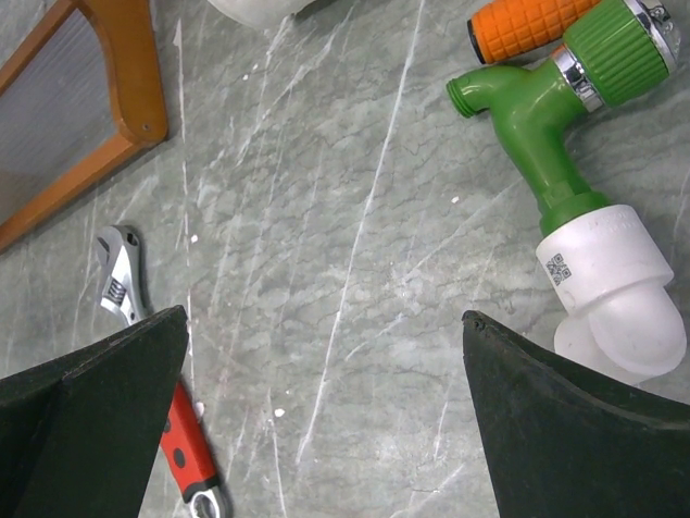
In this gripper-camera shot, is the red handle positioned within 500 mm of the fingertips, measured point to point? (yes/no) yes
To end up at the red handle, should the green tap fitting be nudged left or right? left
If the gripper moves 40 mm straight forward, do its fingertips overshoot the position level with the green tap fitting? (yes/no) no
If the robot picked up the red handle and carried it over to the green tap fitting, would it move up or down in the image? up
